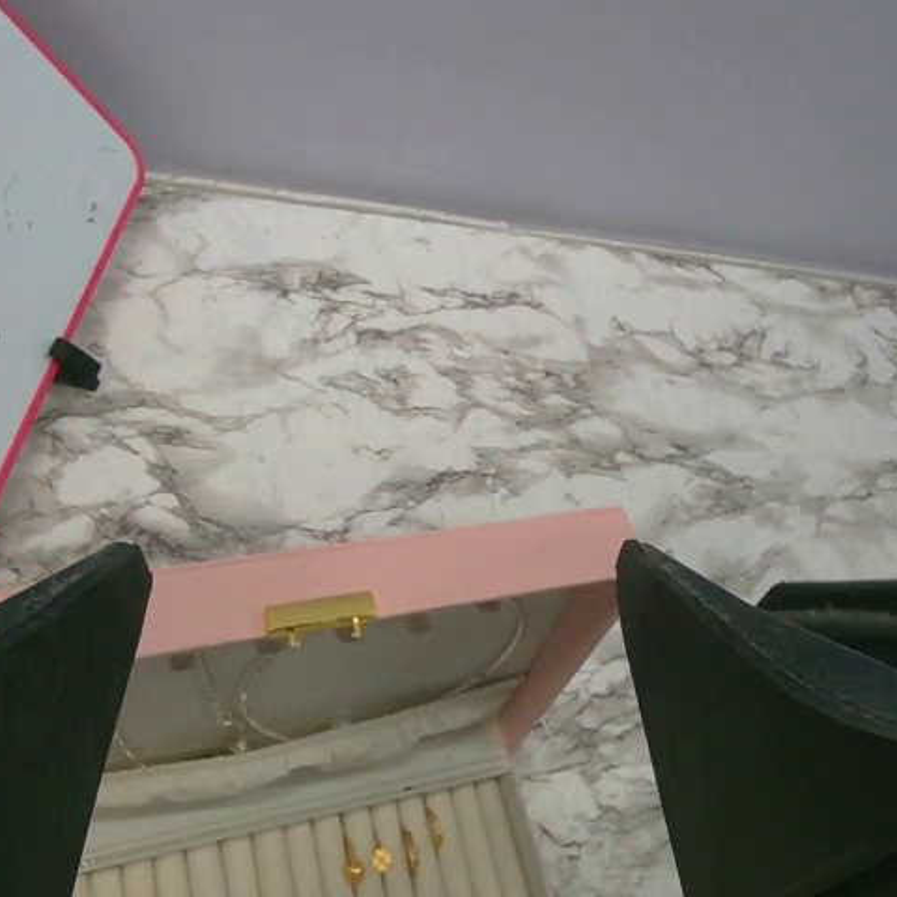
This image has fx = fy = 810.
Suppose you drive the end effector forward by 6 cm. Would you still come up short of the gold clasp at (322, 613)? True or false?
false
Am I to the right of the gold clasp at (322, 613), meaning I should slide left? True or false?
true
